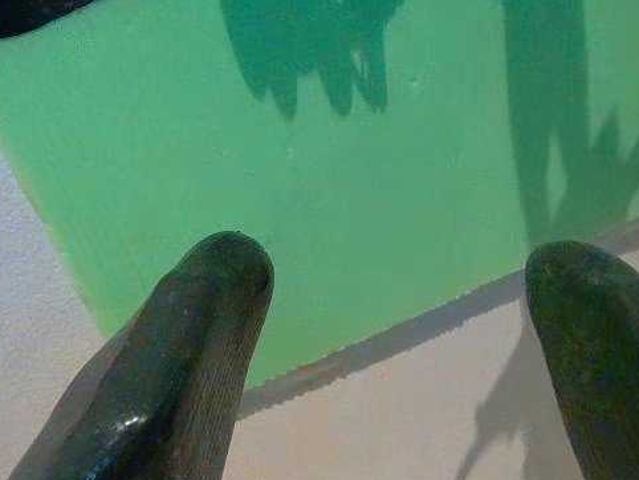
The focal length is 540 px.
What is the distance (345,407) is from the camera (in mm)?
302

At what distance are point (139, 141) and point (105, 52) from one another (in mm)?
30

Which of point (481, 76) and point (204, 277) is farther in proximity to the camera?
point (481, 76)

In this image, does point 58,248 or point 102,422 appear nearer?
point 102,422

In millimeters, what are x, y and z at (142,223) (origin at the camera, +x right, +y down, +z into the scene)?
(-63, -6, 196)

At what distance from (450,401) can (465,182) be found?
16.6 centimetres

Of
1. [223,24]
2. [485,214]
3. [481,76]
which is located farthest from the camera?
[485,214]

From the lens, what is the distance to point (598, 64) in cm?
23.7

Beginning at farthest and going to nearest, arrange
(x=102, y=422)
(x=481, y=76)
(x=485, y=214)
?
(x=485, y=214) → (x=481, y=76) → (x=102, y=422)

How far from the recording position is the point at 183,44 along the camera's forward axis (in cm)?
17.0

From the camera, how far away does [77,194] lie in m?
0.183

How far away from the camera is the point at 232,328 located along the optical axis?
8.2 cm

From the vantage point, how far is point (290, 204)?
0.213 m

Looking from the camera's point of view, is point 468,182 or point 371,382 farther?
point 371,382

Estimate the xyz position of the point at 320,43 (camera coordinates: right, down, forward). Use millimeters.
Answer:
(0, -68, 184)

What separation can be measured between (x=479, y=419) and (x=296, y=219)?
23.5 centimetres

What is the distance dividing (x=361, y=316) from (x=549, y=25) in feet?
0.508

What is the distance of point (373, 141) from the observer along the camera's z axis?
0.212 metres

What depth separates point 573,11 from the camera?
0.218 meters

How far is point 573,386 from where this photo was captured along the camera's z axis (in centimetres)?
8.3

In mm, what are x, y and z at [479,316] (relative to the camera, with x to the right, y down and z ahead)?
(93, 44, 307)

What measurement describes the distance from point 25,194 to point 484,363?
271mm

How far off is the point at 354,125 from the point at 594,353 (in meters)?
0.146
